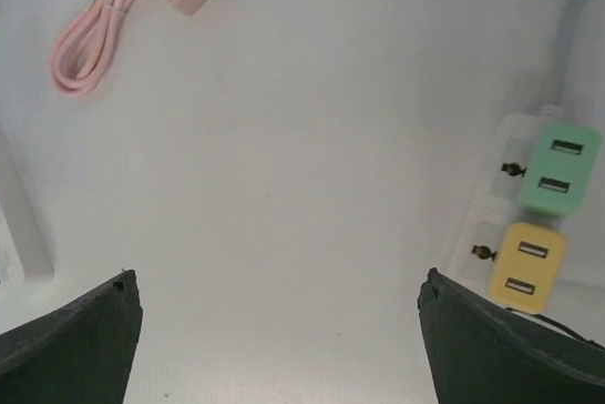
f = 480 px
If you guide a person facing the camera toward the yellow plug at (525, 268) by clock directions, with 12 straight ahead, is it closer to 9 o'clock or 3 o'clock?
Answer: 9 o'clock
With scissors working down from the picture's top, which of the green plug at (563, 170) or the yellow plug at (525, 268) do they reach first?
Answer: the green plug
